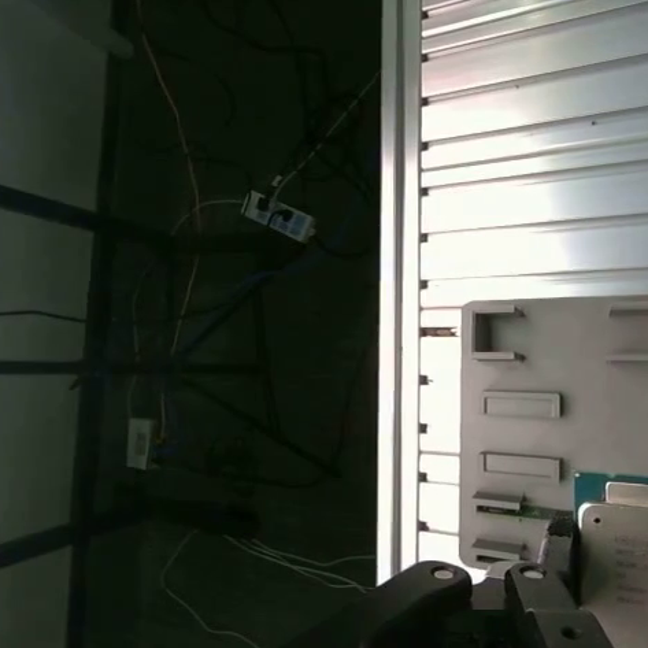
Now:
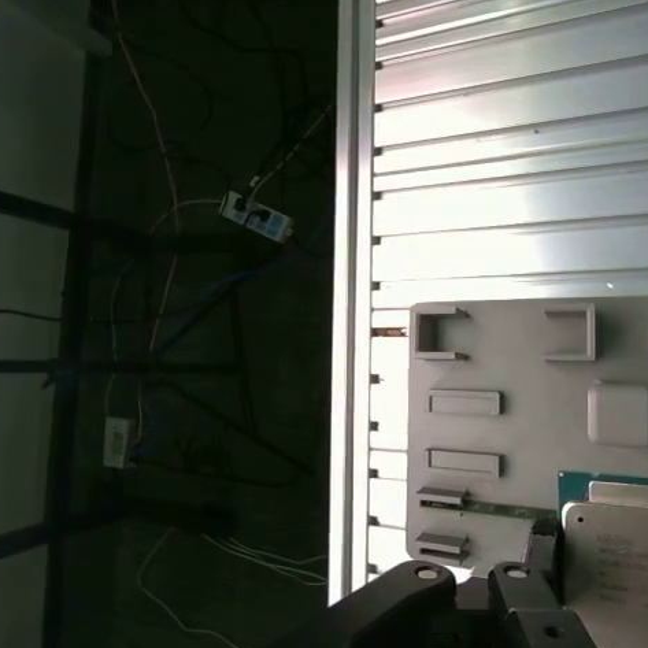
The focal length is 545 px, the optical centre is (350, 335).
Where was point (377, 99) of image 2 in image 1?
[424, 92]
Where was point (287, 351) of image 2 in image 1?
[310, 351]
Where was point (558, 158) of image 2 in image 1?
[616, 150]
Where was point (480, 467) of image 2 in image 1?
[538, 472]
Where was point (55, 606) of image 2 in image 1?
[80, 606]
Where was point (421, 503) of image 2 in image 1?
[477, 508]
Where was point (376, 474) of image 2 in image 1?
[425, 478]
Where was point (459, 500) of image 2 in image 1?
[518, 506]
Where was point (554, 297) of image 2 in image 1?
[620, 295]
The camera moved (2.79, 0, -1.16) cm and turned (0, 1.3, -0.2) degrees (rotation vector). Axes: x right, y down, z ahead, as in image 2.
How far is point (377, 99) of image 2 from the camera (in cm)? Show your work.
In image 1: (424, 92)
Lens distortion: small
Without the rotation = (424, 92) rotated by (0, -1.3, 0.2) degrees = (412, 93)
Shift in x = 412 - 377 = 35 px
Pixels from centre = 412 - 350 = 62 px
Depth = (focal length * move right - pixels from centre * move ahead) / shift = (545 * 2.79 - 62 * (-1.16)) / 35 = (1520.55 - (-71.92)) / 35 = 1592.47 / 35 = 45.5 cm
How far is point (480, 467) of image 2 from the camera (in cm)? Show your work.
In image 1: (538, 472)
Lens distortion: small
Without the rotation = (538, 472) rotated by (0, -1.3, 0.2) degrees = (524, 472)
Shift in x = 524 - 480 = 44 px
Pixels from centre = 524 - 350 = 174 px
Depth = (focal length * move right - pixels from centre * move ahead) / shift = (545 * 2.79 - 174 * (-1.16)) / 44 = (1520.55 - (-201.84)) / 44 = 1722.39 / 44 = 39.1 cm
